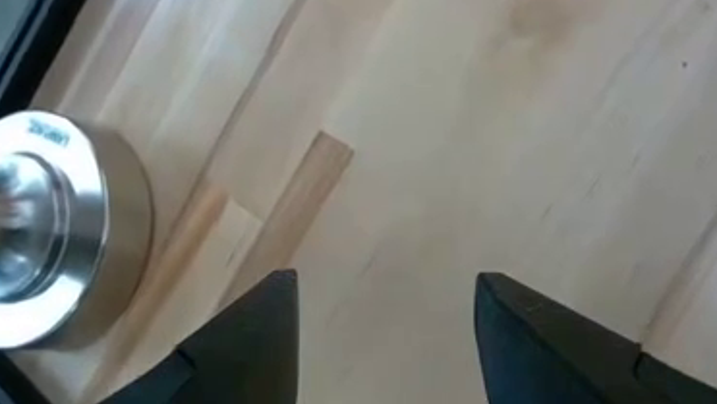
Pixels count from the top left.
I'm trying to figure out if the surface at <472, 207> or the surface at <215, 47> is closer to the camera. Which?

the surface at <472, 207>

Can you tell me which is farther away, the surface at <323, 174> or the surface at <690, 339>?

the surface at <323, 174>

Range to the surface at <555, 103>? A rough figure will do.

approximately 10 inches

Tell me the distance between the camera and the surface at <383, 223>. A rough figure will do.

approximately 11 inches

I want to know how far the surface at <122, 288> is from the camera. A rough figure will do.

approximately 13 inches

